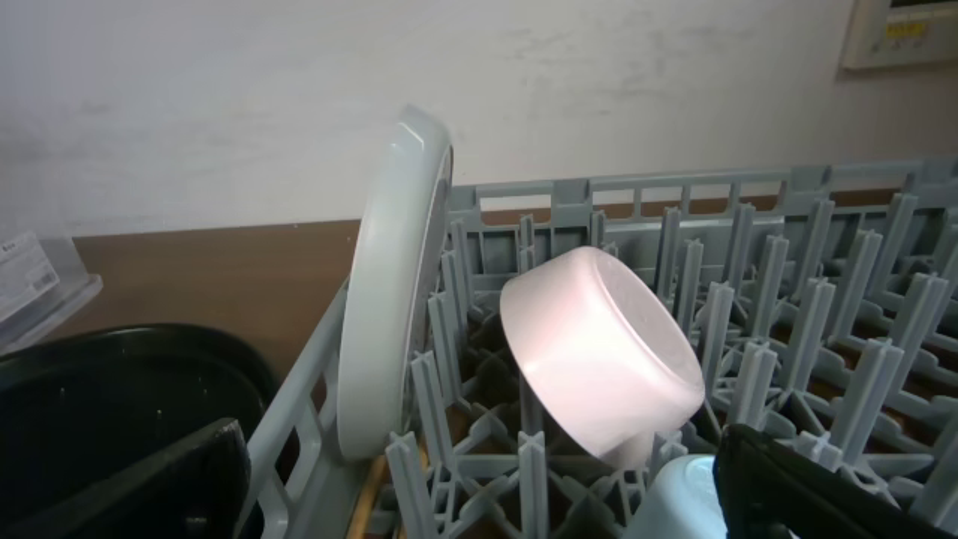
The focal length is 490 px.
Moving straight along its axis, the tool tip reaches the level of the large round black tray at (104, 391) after 23.9 cm.
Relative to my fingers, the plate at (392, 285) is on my left.
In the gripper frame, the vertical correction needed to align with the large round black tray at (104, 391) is 18.2 cm down.
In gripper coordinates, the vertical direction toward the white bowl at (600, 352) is down.
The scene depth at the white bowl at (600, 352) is 21.2 cm.
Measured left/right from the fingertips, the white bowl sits 5.5 cm to the right.
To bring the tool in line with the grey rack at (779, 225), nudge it right.
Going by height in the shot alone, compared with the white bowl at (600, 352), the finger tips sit lower.
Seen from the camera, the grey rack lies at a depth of 40.4 cm.
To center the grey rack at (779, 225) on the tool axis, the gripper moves 25.3 cm to the right and 6.4 cm down.
